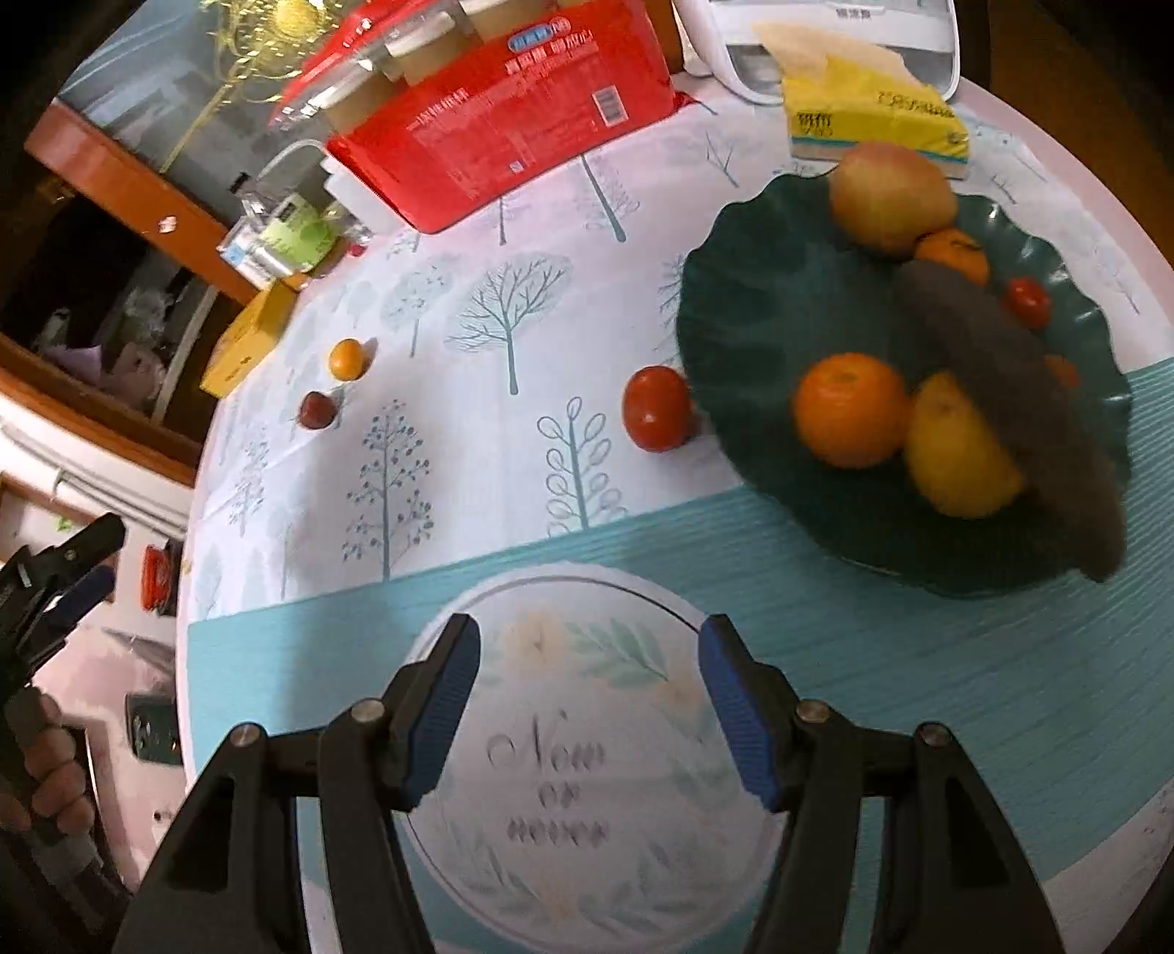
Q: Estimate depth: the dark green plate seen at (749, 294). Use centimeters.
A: roughly 19.5 cm
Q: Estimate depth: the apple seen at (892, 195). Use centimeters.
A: roughly 13.0 cm
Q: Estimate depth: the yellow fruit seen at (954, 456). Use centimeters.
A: roughly 10.9 cm
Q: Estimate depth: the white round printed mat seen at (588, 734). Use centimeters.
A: roughly 17.4 cm
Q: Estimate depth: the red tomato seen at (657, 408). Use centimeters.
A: roughly 17.8 cm
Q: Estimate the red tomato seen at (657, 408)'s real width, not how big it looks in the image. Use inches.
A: roughly 1.2 in
